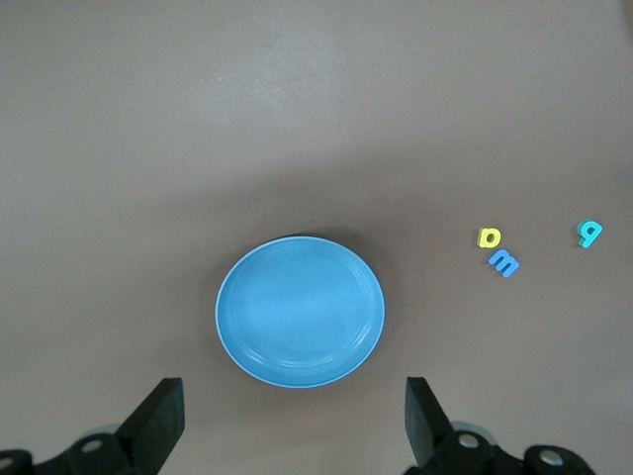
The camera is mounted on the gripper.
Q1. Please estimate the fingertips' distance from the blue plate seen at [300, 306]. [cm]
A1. 30.3 centimeters

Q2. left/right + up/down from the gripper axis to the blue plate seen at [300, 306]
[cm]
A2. 1.4 centimeters left, 4.2 centimeters down

